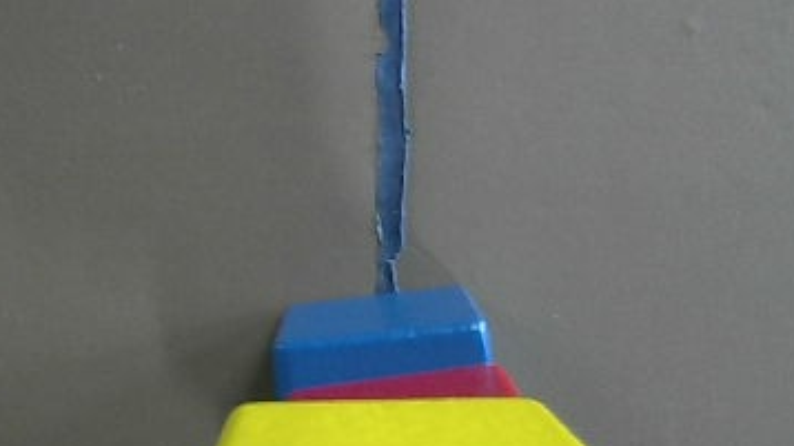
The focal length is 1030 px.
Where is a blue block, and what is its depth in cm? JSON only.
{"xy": [369, 338], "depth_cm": 23.5}
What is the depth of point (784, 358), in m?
0.28
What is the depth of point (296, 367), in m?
0.23
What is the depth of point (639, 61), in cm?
28.3
